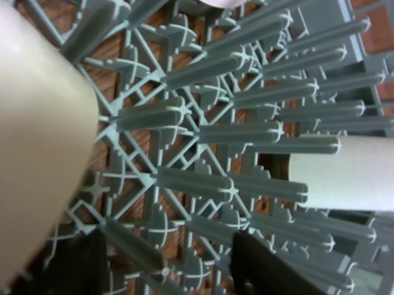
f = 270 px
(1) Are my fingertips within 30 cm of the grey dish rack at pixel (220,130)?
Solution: yes
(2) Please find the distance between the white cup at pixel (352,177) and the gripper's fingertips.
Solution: 20 cm
